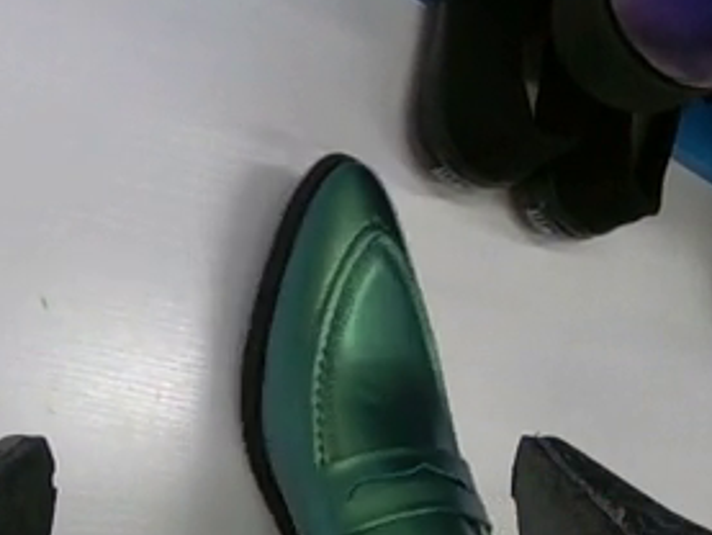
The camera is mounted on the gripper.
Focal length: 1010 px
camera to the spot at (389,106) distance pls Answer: 50.9 cm.
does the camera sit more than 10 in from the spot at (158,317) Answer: Yep.
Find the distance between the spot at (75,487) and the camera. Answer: 40.6 cm.
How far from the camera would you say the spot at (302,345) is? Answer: 42.3 cm.
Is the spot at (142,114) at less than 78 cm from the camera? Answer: Yep.
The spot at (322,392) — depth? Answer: 42.1 cm.
